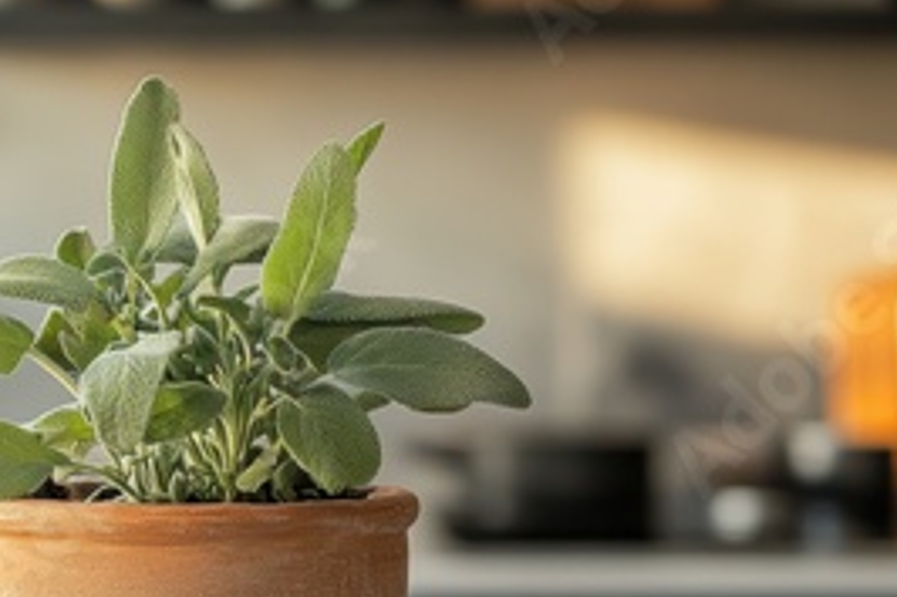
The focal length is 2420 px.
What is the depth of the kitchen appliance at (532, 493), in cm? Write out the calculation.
Opposite edges: (416, 455), (649, 452)
Physical size ≈ 27.5 cm
Size in the image = √((649 − 416)² + (455 − 452)²) = 233 px
Distance from the camera = focal length × physical size ÷ size in the image = 2420 × 27.5 ÷ 233 = 285.6 cm
